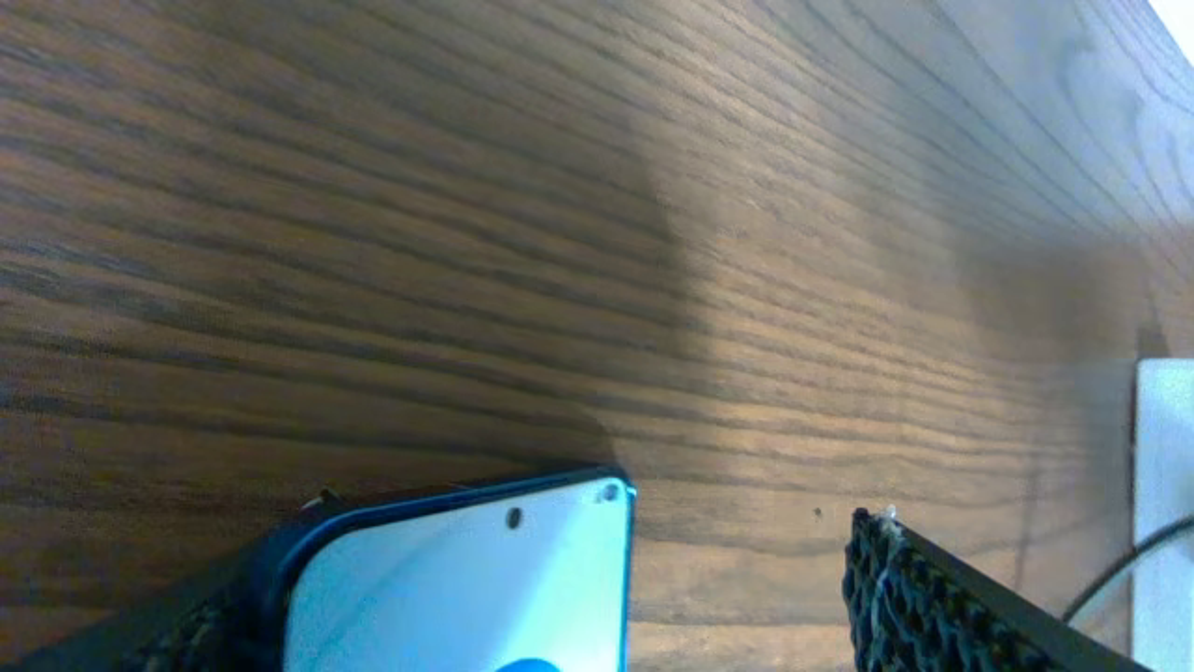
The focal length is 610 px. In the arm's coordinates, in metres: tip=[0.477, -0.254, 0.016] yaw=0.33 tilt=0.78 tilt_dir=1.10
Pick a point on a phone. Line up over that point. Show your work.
Phone: pixel (467, 579)
Going straight down, the gripper lands at: (550, 531)
Gap right in the picture ≈ -0.016 m
Gap up in the picture ≈ -0.005 m
Picture right, in the arm's axes = (cos(yaw), sin(yaw)) = (cos(0.33), sin(0.33)) = (0.946, 0.324)
Picture up, in the arm's axes = (-sin(yaw), cos(yaw)) = (-0.324, 0.946)
Move = gap right * picture right + gap up * picture up = -0.016 * (0.946, 0.324) + (-0.005) * (-0.324, 0.946) = (-0.014, -0.010) m
Target = tip + move = (0.477, -0.254) + (-0.014, -0.010) = (0.463, -0.264) m
Distance to move = sqrt((-0.014)^2 + (-0.010)^2) = 0.017 m
Already lined up (within 0.02 m)? 0.017 < 0.02, so yes
